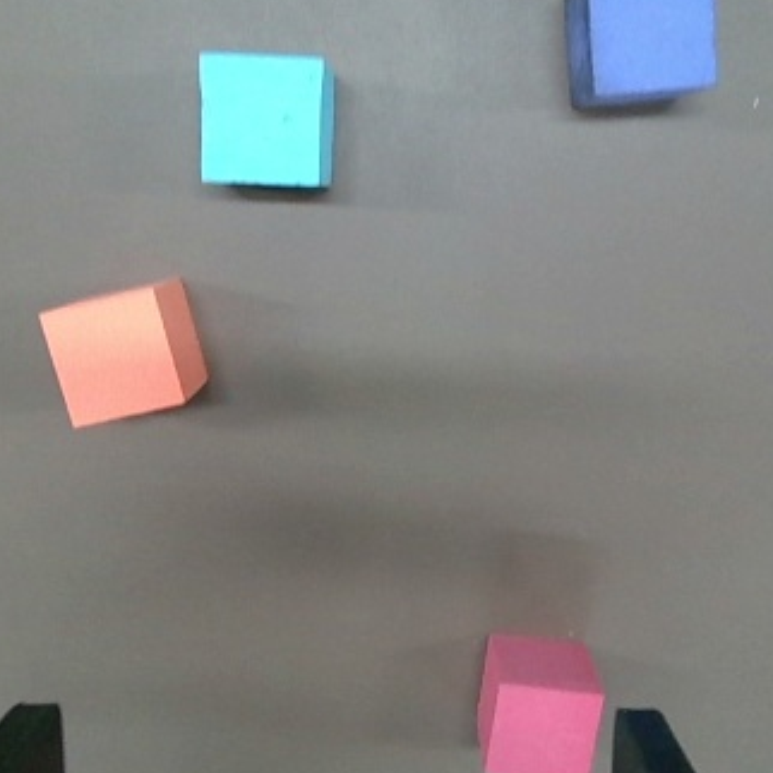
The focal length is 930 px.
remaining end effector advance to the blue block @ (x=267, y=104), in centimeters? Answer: Still 28.9 centimeters.
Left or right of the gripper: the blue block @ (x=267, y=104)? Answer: Left.
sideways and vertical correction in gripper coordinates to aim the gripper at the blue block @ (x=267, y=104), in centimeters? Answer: Move the gripper 5.3 centimeters left and 16.6 centimeters up.
